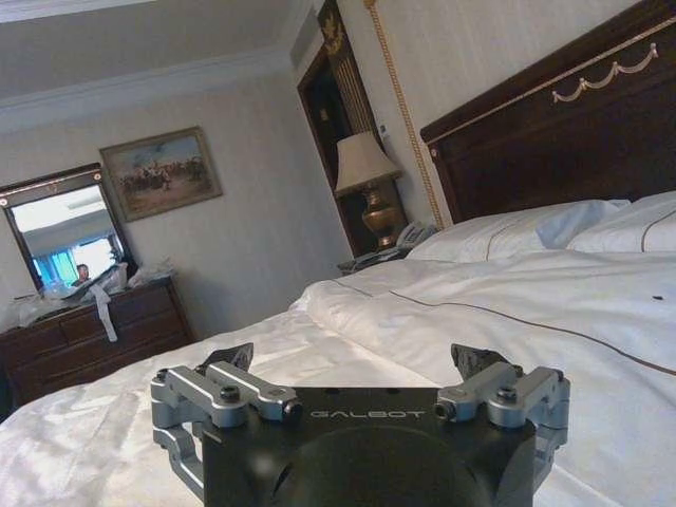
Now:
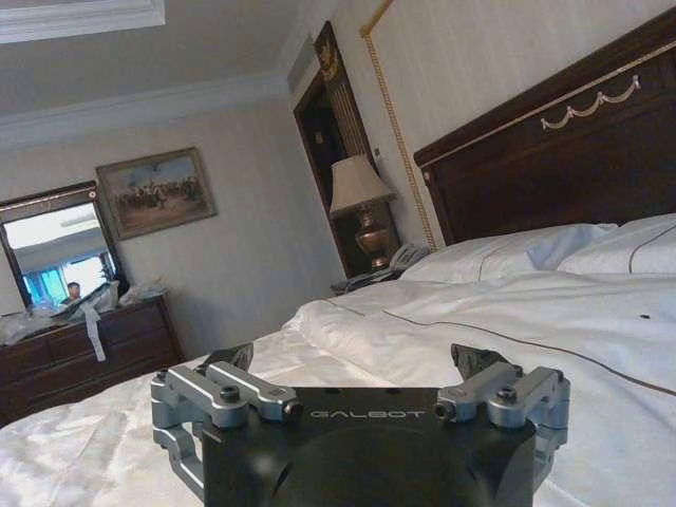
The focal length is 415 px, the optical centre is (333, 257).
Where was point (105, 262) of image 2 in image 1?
[113, 244]
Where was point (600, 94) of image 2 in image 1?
[615, 64]
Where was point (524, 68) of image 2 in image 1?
[535, 38]
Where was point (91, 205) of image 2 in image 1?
[96, 187]
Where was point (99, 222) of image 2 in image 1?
[105, 204]
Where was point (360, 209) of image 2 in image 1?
[366, 187]
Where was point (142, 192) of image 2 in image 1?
[146, 174]
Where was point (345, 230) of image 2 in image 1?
[352, 209]
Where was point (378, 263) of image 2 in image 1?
[385, 242]
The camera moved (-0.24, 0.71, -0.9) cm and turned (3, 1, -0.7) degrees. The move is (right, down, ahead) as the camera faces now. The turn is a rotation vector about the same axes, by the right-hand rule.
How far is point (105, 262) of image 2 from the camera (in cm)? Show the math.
Match in image 1: (113, 244)
Lens distortion: small
Corrected for the turn = (113, 244) rotated by (-3, -1, 0.7) degrees = (104, 263)
Parallax in x = 104 - 105 = -1 px, too small to triangulate
Depth ≈ 327.9 cm
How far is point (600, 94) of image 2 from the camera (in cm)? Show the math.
Match in image 1: (615, 64)
Lens distortion: small
Corrected for the turn = (615, 64) rotated by (-3, -1, 0.7) degrees = (601, 95)
Parallax in x = 601 - 600 = 1 px, too small to triangulate
Depth ≈ 127.8 cm
